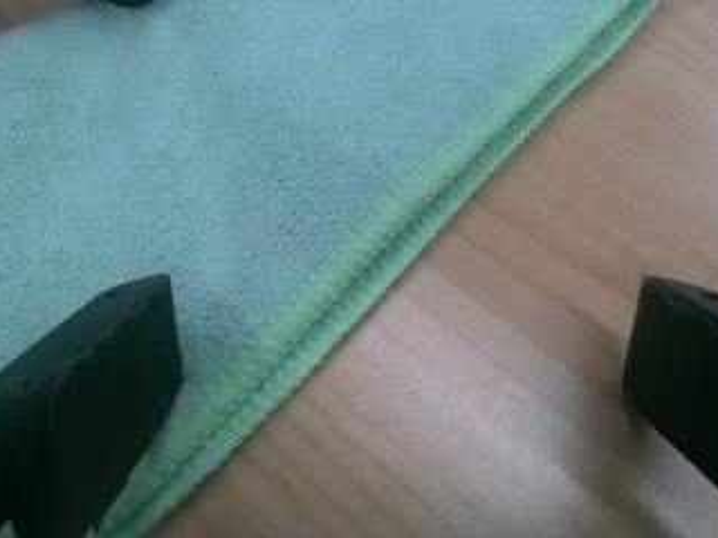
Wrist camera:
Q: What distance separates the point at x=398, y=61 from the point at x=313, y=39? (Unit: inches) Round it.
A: Best guess: 1 inch.
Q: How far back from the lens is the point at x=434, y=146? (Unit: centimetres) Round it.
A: About 12 centimetres from the camera.
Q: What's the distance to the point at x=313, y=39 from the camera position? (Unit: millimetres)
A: Close to 129 millimetres.
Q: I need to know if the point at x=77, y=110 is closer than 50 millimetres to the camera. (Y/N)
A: N
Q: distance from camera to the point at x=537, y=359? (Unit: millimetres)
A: Estimated at 100 millimetres.
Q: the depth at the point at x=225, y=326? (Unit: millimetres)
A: Estimated at 93 millimetres.
